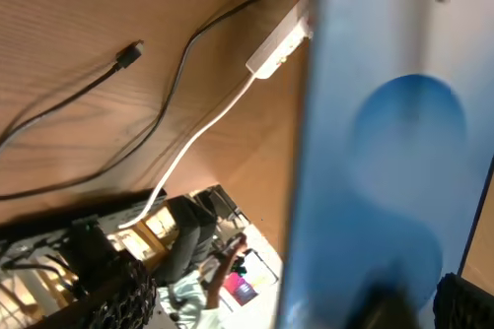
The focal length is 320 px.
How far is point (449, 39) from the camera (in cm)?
9.5
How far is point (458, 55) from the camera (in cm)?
9.7
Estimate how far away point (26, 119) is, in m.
0.296
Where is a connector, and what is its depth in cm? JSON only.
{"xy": [131, 52], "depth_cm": 31.5}
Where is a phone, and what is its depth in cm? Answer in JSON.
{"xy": [418, 60], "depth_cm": 9.4}
